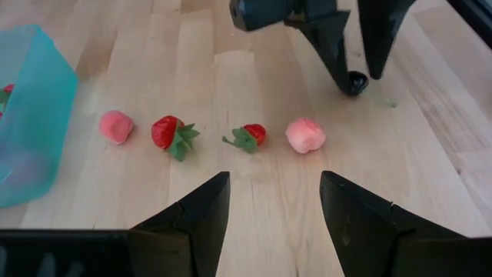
Side of the pink fruit @ [118, 127] the gripper is on (as seen in the image): right
Best lateral move for the gripper to line up with the dark berry @ [355, 80]: right.
The way the pink fruit @ [118, 127] must go, vertically in the frame, to land at the dark berry @ [355, 80] is up.
